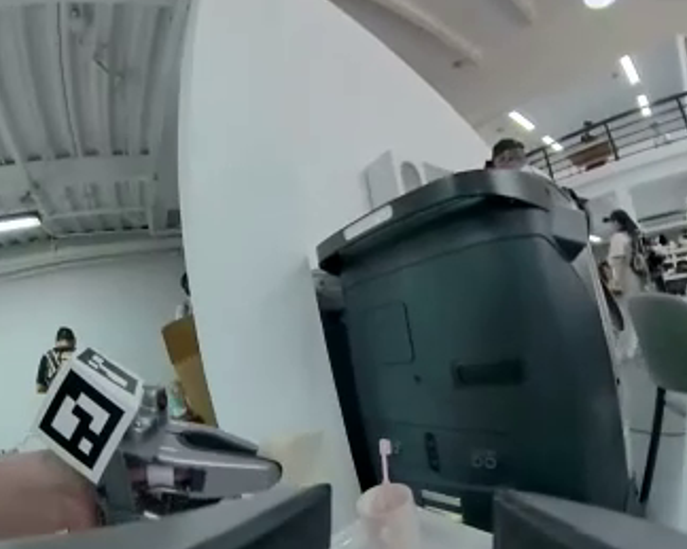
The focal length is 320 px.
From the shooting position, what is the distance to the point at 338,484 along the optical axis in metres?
0.64

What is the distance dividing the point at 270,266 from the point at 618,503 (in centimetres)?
94.8

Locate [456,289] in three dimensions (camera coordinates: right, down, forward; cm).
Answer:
(18.7, 2.2, 50.8)

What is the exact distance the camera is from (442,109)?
3.00 metres

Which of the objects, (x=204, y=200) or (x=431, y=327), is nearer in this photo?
(x=431, y=327)

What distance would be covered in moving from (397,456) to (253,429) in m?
0.31

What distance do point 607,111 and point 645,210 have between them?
201.7cm

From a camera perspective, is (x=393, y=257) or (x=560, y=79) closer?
(x=393, y=257)

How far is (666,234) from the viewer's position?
3851mm

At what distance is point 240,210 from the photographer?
2.283 feet

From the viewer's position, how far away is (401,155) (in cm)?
212.5

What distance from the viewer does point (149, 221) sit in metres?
3.25

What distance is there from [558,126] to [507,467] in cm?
690.2

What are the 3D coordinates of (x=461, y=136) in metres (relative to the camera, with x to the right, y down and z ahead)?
(1.137, -1.448, 3.059)

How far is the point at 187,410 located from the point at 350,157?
1.81 m

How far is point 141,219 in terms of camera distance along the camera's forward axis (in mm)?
3429

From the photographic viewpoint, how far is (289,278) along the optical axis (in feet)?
2.36

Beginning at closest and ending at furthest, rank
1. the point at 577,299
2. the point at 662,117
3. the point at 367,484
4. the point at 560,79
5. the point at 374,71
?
the point at 577,299 → the point at 367,484 → the point at 374,71 → the point at 662,117 → the point at 560,79

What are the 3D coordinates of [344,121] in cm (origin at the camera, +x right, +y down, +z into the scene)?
(-1.9, -106.0, 219.7)

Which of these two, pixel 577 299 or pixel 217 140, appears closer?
pixel 577 299

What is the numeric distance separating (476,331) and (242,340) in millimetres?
447

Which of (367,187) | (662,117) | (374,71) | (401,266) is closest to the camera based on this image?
(401,266)

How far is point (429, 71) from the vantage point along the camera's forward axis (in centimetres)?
610.6
